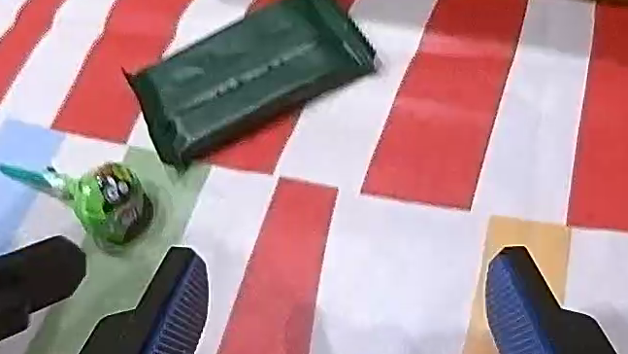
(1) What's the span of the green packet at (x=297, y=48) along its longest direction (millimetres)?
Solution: 87 mm
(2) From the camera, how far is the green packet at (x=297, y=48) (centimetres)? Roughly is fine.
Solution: 23 cm
